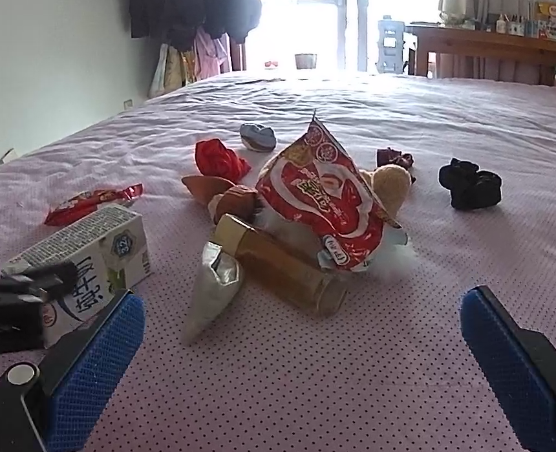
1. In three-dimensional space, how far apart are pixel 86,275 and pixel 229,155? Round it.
9 inches
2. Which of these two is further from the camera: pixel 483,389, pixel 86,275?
Pixel 86,275
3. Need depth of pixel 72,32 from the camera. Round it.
61 inches
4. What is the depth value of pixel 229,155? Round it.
16 inches
